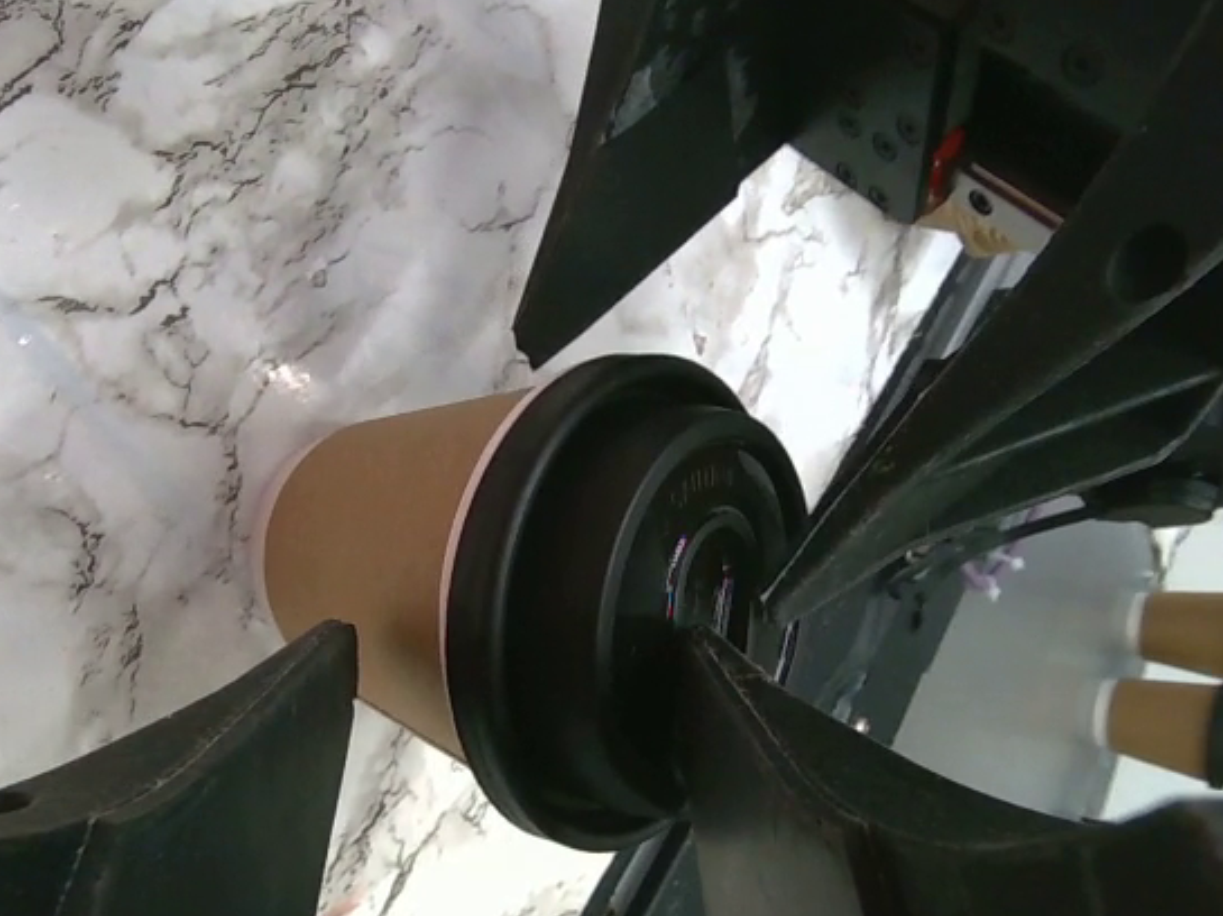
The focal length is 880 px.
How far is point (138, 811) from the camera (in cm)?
7.2
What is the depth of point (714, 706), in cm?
11.2
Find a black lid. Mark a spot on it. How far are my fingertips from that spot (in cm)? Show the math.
Where the fingertips would meet: pixel (511, 642), depth ≈ 14.9 cm
Black lid: pixel (636, 515), depth ≈ 13.0 cm
Ahead = object depth − fingertip depth = 13.0 − 14.9 = -1.9 cm
Right of the fingertips ≈ 1.9 cm
Down from the fingertips ≈ -2.1 cm
Distance = √(ahead² + right² + down²) = √((-1.9)² + 1.9² + (-2.1)²) = 3.4 cm
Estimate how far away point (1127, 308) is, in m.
0.110
